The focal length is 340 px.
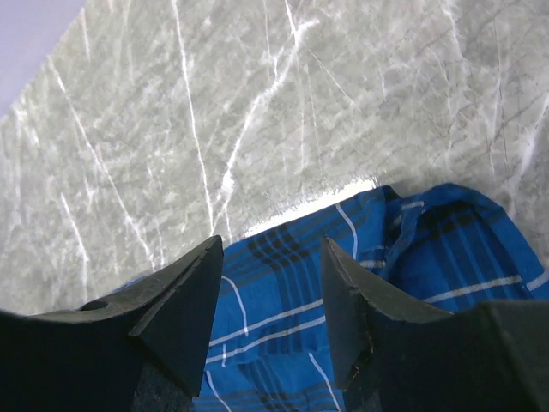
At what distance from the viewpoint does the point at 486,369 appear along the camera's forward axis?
0.108 ft

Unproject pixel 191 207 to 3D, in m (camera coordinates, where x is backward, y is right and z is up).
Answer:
(-0.333, -0.089, -0.003)

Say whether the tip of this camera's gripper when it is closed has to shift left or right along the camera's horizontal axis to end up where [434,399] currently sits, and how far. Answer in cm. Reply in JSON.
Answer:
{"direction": "right", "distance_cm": 2.6}

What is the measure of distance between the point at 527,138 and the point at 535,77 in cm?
3.4

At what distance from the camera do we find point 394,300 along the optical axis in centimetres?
7.9

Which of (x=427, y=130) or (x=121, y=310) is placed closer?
(x=121, y=310)

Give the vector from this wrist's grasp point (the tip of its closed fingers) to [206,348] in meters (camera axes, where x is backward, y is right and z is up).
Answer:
(0.029, -0.022, -0.034)

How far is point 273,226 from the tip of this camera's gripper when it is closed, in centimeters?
13.8

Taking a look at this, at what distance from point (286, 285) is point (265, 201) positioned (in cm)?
7.3

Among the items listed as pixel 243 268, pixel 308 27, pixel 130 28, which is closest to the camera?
pixel 308 27

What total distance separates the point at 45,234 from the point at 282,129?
0.423 metres

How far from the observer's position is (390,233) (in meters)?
0.216

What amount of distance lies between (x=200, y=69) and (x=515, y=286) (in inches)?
11.59

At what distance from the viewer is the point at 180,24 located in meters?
0.316

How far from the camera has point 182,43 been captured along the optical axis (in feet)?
1.042

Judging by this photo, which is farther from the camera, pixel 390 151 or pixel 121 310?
pixel 390 151

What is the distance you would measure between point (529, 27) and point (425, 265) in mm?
148

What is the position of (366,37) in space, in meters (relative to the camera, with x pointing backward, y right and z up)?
(-0.232, 0.059, 0.116)

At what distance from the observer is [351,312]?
8.0cm

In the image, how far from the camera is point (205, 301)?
0.386 feet

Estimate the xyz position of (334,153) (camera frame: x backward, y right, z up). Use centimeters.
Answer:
(-25.3, 4.0, 3.8)

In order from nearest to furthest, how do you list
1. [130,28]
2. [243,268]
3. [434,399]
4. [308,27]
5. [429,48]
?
1. [434,399]
2. [429,48]
3. [308,27]
4. [243,268]
5. [130,28]

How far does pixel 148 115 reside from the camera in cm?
35.1

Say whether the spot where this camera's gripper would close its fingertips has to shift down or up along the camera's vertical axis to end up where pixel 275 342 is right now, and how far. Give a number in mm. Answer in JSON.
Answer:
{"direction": "down", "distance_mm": 91}

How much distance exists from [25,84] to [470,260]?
1.917ft

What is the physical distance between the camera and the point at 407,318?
0.064 m

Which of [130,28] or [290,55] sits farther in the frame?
[130,28]
